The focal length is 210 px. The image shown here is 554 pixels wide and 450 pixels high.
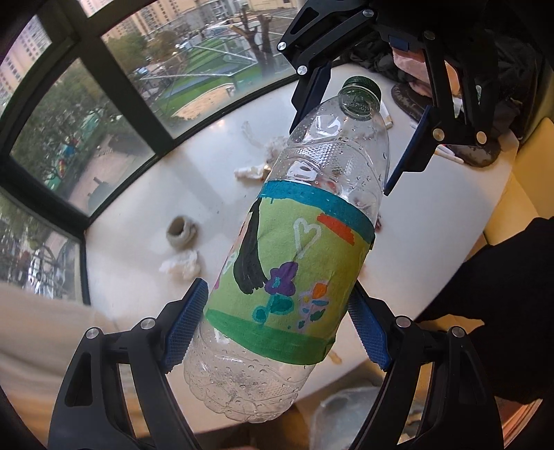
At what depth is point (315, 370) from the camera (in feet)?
1.010

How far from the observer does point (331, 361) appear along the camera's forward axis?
0.309 m

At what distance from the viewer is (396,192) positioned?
1.350ft

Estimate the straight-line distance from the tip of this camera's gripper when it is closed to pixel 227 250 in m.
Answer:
0.330

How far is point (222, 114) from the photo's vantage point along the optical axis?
65.3 cm

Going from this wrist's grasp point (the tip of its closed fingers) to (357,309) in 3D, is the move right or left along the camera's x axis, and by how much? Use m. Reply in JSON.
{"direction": "right", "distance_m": 0.041}

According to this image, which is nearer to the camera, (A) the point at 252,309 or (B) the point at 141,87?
(A) the point at 252,309

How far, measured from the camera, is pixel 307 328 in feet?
0.238

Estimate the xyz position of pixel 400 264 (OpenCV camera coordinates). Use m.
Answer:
(0.240, 0.075, 0.350)

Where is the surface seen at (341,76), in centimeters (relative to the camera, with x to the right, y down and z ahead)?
(25.5, -57.4, 64.5)

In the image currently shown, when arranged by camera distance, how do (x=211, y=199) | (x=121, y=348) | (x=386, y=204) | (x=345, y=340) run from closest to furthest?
1. (x=121, y=348)
2. (x=345, y=340)
3. (x=386, y=204)
4. (x=211, y=199)

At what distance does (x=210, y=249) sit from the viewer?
453mm

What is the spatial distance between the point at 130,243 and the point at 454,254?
0.827 metres

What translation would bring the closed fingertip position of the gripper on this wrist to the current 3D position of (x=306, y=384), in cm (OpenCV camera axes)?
(5.7, 24.9, 16.9)

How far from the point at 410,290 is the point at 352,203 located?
353 millimetres

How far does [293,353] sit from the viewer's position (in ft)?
0.229

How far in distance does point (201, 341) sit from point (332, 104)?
139 millimetres

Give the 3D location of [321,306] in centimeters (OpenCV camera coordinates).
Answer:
(1.7, 3.1, 7.5)

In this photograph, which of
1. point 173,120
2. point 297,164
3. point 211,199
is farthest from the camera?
point 173,120

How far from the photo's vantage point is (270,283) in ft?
0.245

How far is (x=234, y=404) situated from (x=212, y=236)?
42.1 cm

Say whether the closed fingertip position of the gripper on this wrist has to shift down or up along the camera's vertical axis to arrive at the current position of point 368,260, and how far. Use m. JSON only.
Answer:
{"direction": "down", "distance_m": 0.031}

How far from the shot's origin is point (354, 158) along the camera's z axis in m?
0.090

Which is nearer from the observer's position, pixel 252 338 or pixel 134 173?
pixel 252 338

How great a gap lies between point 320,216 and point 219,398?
90 millimetres

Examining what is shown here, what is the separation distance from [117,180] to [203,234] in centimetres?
47.3
